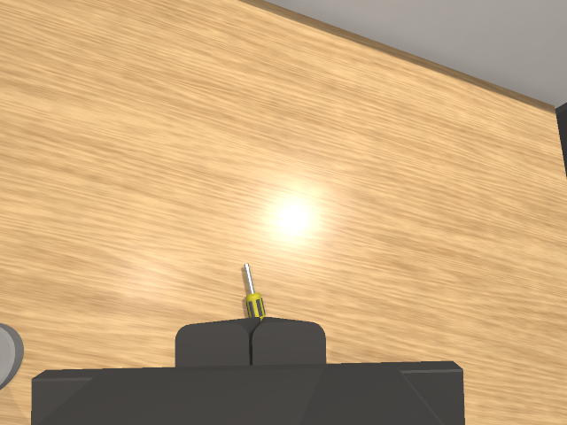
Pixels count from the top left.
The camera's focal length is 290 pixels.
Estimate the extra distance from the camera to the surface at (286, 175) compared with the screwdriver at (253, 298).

approximately 10 centimetres

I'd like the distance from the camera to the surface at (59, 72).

approximately 49 centimetres

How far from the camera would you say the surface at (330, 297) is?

approximately 48 centimetres

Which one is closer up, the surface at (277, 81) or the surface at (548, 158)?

the surface at (277, 81)

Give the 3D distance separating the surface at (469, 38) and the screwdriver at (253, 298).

approximately 73 centimetres

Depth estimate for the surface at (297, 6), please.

approximately 65 centimetres

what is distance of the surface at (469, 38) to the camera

approximately 64 centimetres

